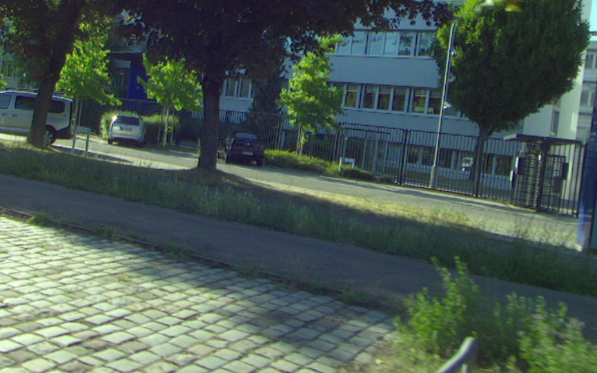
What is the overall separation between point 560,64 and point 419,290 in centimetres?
3253

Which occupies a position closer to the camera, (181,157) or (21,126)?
(21,126)

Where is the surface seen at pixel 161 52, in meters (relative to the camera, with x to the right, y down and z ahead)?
(-3.14, -2.94, 15.16)

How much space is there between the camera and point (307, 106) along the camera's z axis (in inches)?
1179

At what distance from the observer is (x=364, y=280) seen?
724 cm

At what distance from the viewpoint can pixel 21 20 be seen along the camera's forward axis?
1830 centimetres

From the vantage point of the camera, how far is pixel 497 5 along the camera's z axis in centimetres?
354

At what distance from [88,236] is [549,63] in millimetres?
33132

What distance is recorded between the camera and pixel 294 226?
9.89m

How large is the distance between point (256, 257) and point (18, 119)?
743 inches

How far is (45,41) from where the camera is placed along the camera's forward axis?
17724 mm

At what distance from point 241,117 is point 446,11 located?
130 ft

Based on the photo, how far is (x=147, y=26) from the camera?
1560 cm

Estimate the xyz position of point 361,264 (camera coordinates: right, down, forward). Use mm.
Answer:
(677, 845, 8134)

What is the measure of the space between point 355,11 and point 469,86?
2351 cm

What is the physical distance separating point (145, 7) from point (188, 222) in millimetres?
6920

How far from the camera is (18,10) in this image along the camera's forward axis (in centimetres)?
1727

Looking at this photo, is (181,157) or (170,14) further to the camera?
(181,157)

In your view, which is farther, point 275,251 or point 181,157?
point 181,157

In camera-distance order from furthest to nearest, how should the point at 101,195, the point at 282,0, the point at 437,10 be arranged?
the point at 437,10
the point at 282,0
the point at 101,195

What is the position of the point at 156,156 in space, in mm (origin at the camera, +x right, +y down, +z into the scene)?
(-6035, -1190, 28292)

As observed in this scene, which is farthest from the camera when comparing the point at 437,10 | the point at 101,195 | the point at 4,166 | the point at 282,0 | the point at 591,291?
the point at 437,10

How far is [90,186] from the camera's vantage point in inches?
453
